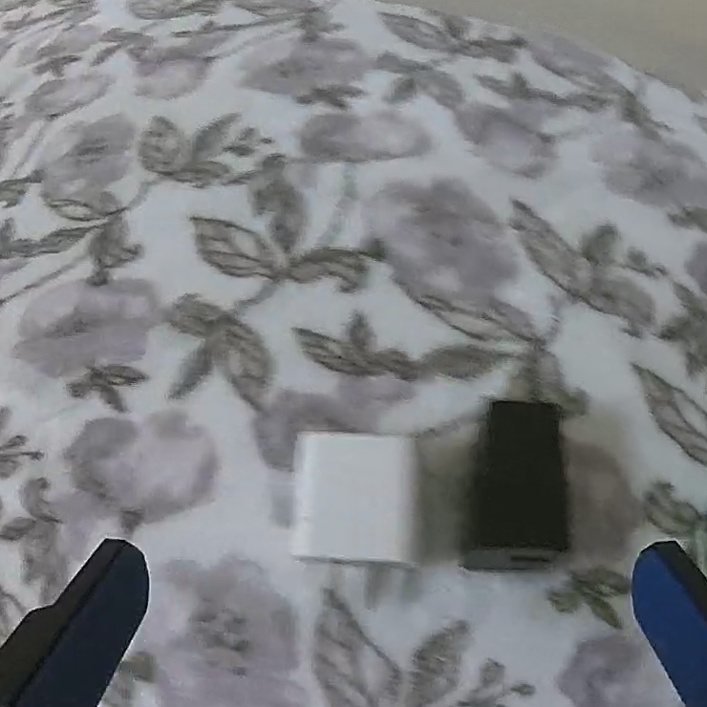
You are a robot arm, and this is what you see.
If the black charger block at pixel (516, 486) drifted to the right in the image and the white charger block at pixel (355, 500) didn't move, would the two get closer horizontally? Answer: no
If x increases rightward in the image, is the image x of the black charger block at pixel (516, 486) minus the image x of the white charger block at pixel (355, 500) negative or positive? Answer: positive
